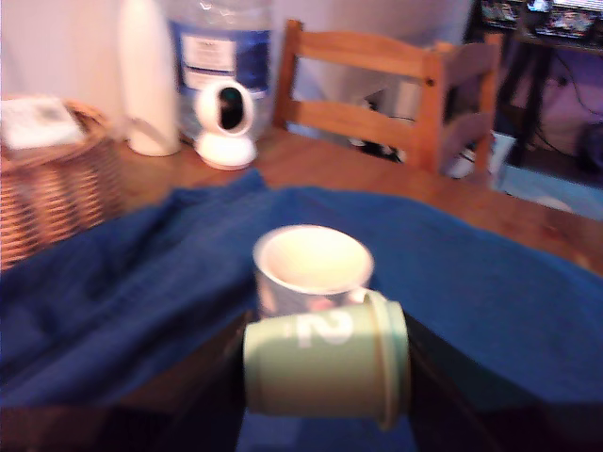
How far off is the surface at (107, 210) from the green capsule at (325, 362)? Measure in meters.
0.350 m.
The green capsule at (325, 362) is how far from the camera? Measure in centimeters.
11.0 cm.
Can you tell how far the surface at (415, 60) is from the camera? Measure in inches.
27.4 in.
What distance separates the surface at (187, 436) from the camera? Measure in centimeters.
7.8 cm.
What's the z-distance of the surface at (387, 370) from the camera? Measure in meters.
0.107 m.
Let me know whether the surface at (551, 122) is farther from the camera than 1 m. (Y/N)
Y.
